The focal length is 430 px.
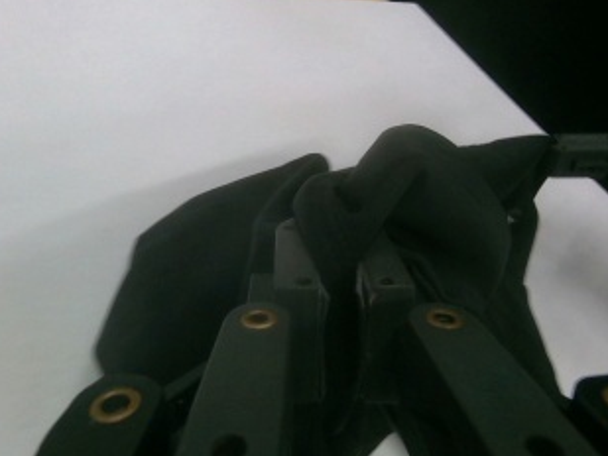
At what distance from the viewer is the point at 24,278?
0.543 feet

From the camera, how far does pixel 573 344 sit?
0.301 meters

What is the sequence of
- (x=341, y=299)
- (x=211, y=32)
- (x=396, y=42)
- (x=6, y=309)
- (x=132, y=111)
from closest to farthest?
(x=341, y=299)
(x=6, y=309)
(x=132, y=111)
(x=211, y=32)
(x=396, y=42)

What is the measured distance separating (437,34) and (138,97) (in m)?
0.417

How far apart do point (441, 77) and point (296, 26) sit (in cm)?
17.2

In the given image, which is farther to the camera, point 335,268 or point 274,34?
point 274,34

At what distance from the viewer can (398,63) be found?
43.1cm

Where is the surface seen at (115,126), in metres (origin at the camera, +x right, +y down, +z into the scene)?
(-0.103, -0.055, 0.228)

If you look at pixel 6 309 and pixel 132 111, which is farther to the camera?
pixel 132 111

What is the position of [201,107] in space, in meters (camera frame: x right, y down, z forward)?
(-0.065, -0.077, 0.267)

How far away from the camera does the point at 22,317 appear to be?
157 mm

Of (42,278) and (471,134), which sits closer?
(42,278)

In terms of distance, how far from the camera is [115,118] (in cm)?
23.1

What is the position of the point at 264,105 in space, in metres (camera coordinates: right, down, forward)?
(-0.028, -0.086, 0.297)

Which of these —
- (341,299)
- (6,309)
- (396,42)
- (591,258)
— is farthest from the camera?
(396,42)

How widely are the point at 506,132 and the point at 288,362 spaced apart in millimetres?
461

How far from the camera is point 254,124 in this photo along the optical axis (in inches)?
11.05

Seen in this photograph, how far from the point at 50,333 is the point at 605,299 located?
392 millimetres

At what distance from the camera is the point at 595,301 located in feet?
1.133

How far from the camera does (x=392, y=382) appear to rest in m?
0.082

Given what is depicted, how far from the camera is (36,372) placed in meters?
0.150

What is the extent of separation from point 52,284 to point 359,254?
0.451ft

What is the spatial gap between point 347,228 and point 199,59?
239 millimetres
